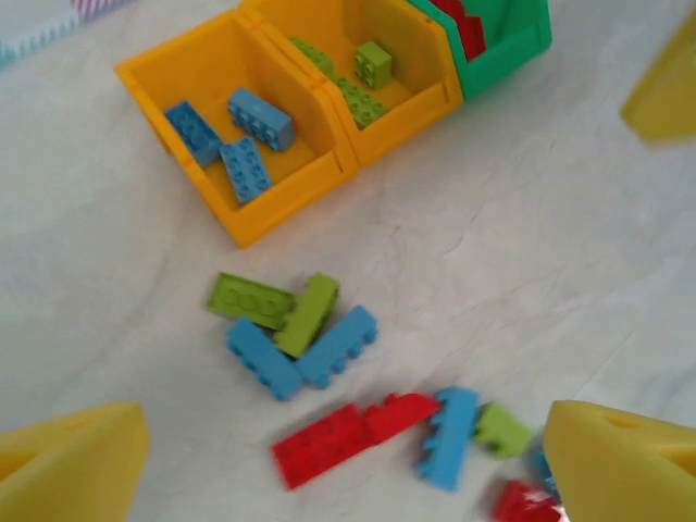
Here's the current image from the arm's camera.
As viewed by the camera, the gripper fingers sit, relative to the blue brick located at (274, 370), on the right.
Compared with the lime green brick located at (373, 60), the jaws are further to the left in the image.
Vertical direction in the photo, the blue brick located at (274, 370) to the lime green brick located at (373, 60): up.
